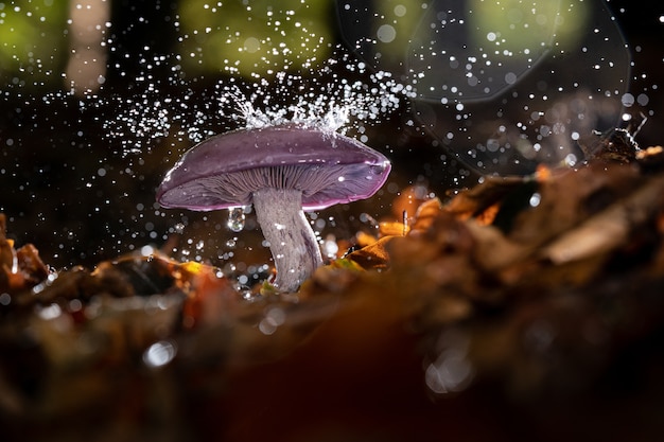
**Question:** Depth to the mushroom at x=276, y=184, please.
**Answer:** Roughly 32.0 cm

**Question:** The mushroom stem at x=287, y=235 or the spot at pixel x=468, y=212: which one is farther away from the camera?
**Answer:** The mushroom stem at x=287, y=235

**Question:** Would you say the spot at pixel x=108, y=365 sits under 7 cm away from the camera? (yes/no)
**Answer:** No

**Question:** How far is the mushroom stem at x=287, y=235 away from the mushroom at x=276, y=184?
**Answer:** Roughly 1.9 cm

